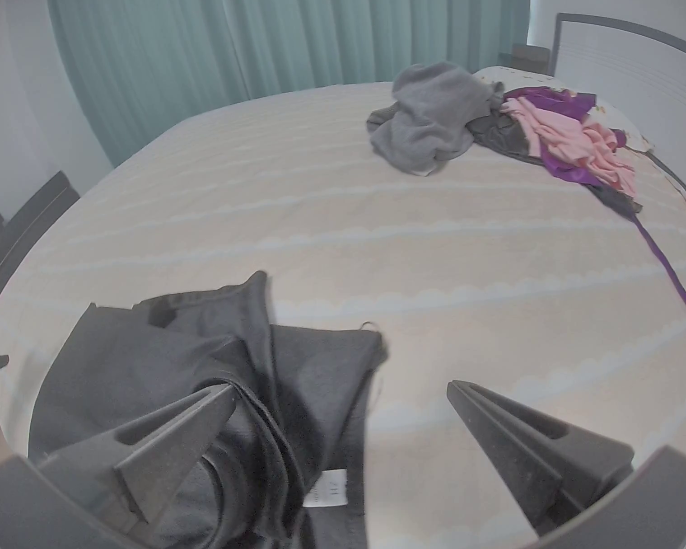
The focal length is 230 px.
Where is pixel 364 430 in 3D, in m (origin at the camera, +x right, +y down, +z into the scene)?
(0.013, 0.089, 0.119)

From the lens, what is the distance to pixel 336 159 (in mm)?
327

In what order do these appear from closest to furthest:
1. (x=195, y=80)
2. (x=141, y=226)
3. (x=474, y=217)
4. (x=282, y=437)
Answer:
(x=282, y=437)
(x=474, y=217)
(x=141, y=226)
(x=195, y=80)

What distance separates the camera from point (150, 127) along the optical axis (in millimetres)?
1297

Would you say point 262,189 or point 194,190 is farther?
point 194,190

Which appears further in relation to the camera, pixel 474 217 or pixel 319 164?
pixel 319 164

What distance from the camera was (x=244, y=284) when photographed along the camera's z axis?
18.5cm

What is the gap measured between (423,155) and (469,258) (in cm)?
14.2

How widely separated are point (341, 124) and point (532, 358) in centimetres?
50.5

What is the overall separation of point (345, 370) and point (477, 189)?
0.840 feet

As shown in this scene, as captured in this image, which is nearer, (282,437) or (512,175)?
(282,437)

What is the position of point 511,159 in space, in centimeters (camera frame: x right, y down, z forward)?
(26.8, -18.0, 30.0)

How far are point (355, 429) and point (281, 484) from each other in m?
0.050

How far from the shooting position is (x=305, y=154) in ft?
1.158

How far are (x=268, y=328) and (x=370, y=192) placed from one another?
189mm

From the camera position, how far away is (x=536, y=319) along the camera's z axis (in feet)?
0.473

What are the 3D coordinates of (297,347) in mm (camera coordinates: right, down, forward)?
(-28, 45, 140)

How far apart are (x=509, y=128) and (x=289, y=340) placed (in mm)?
455

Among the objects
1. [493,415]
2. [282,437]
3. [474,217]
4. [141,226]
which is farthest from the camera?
[141,226]

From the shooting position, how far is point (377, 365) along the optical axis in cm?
13.9

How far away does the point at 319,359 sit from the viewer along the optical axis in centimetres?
13.1

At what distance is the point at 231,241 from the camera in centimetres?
23.2

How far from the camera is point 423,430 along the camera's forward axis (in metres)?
0.115
